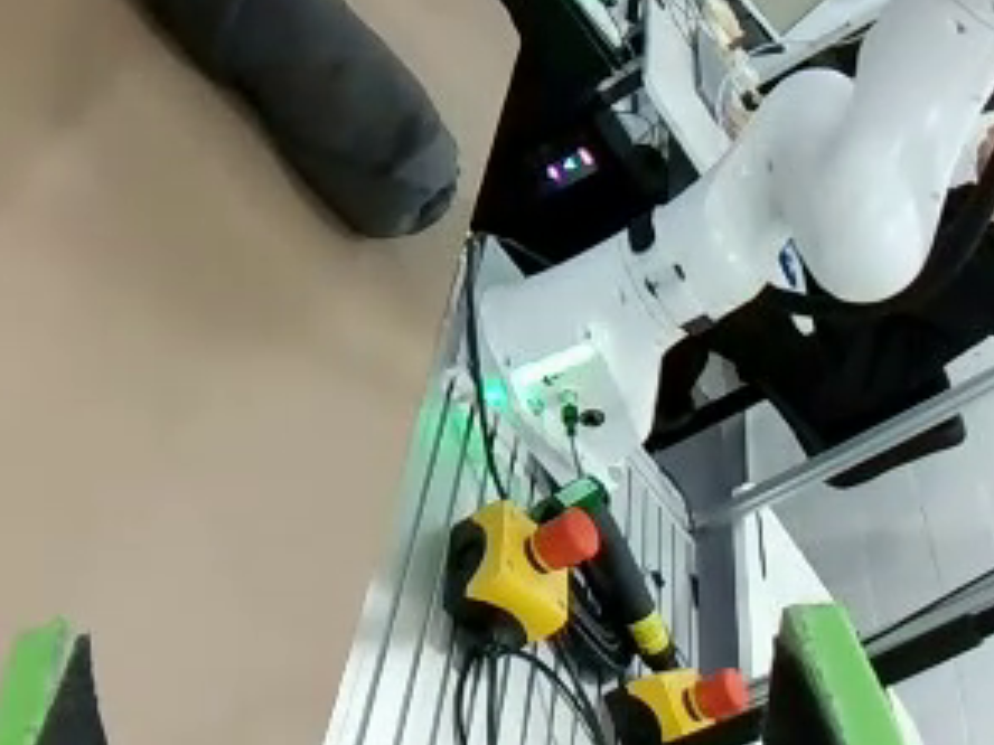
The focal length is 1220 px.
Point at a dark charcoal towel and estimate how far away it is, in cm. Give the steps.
Pixel: (243, 5)
Edge pixels: (256, 110), (355, 18)
Size in the image = sqrt((355 - 256)^2 + (110 - 18)^2) = 135 px
Physical size: about 6.9 cm
Depth = focal length * physical size / size in the image = 1220 * 6.9 / 135 = 62.4 cm
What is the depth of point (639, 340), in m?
1.046
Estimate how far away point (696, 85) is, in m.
2.437
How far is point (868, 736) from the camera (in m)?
0.108
